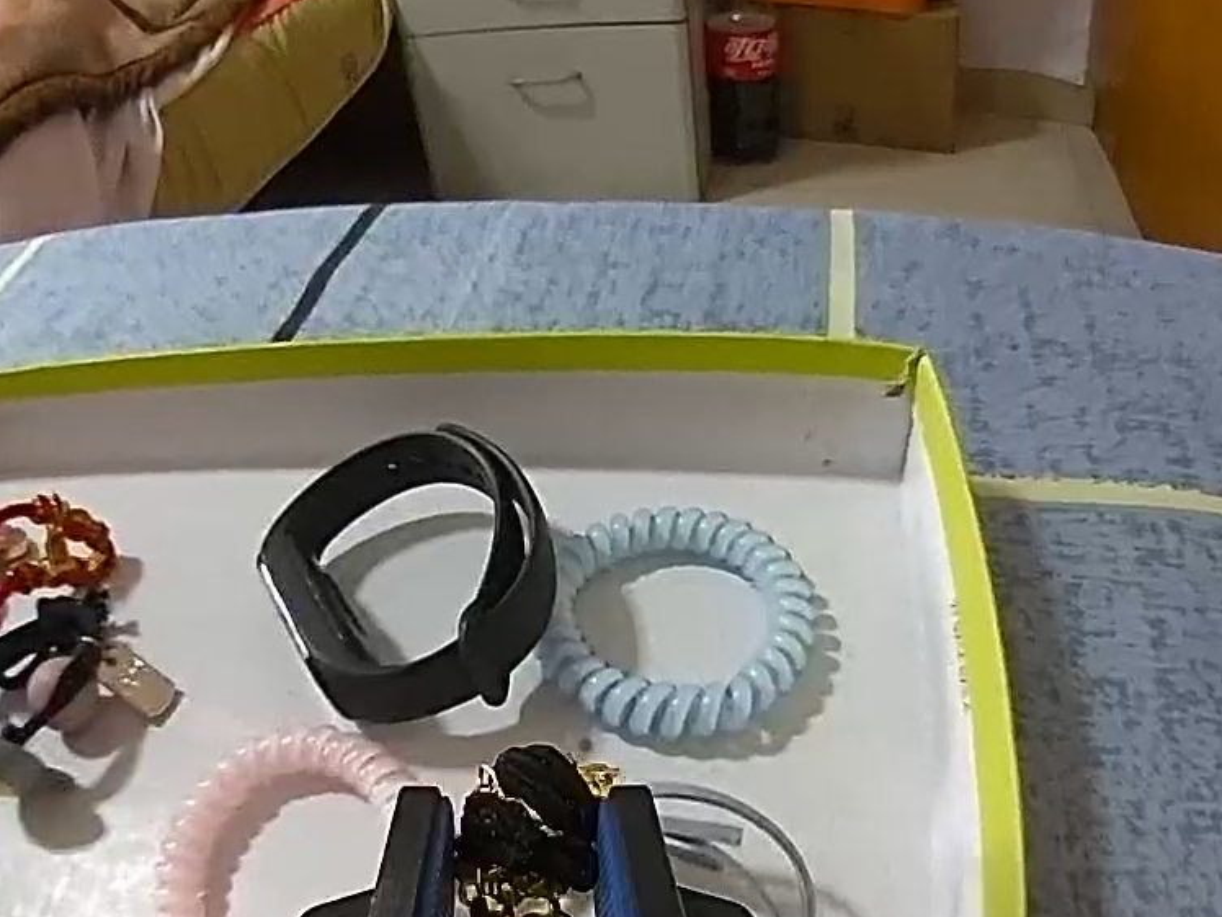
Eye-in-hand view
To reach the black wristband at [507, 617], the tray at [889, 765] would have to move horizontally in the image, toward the left.
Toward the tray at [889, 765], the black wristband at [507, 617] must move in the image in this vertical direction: down.
